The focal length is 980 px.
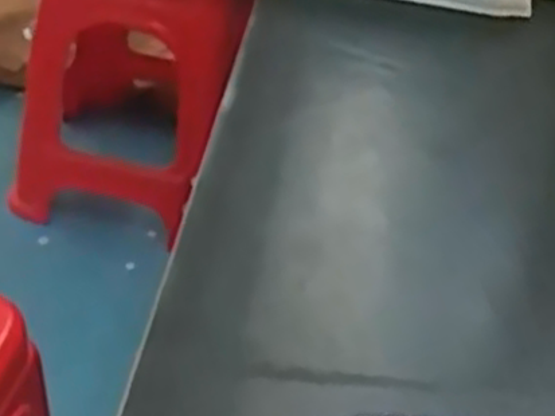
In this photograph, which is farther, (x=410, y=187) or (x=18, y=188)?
(x=18, y=188)

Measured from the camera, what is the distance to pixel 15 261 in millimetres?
1524

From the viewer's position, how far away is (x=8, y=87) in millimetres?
1781

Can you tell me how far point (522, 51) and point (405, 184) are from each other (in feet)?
0.66

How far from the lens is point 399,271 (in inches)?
23.72

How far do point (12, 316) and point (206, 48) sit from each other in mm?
677

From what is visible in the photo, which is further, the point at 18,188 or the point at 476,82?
the point at 18,188

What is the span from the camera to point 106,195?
4.943 ft

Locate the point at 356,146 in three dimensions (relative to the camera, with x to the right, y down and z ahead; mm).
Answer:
(54, -41, 659)

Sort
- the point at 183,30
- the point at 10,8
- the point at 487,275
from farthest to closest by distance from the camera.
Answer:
1. the point at 10,8
2. the point at 183,30
3. the point at 487,275

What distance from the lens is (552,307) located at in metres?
0.59

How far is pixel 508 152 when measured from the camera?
26.48 inches

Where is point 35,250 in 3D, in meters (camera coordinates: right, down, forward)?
(-0.373, 0.065, 1.520)

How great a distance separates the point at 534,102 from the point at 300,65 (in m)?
0.17

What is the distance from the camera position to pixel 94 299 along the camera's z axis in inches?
58.87

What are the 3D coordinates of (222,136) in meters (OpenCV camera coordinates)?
(-0.035, -0.046, 0.626)

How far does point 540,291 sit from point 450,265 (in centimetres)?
5.6

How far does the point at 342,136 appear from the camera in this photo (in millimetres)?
662

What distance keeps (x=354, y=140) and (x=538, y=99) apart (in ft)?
0.51

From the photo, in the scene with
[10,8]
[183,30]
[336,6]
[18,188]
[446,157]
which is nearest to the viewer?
[446,157]

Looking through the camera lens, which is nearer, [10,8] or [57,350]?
[57,350]

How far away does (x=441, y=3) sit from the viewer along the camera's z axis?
0.81 meters

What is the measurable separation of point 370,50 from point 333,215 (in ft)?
0.60
